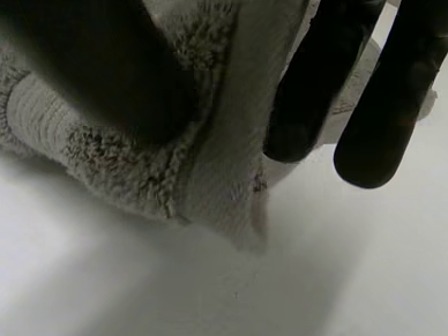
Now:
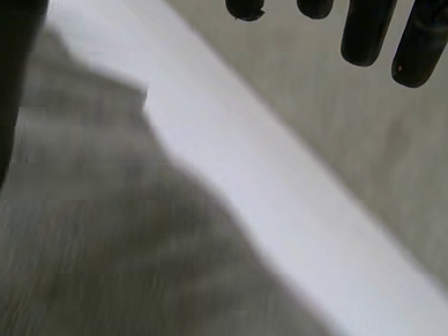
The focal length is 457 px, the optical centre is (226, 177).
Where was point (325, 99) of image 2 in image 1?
out of view
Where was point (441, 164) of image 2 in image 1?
out of view
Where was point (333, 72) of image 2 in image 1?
out of view
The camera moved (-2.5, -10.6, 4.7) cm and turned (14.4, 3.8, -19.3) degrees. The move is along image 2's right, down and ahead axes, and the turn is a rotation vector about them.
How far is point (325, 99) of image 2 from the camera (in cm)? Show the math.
Same point in image 1: out of view, so can't triangulate
Depth by eye ≈ 68.7 cm
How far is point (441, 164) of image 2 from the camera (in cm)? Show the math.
Same point in image 1: out of view, so can't triangulate
Depth by eye ≈ 59.8 cm
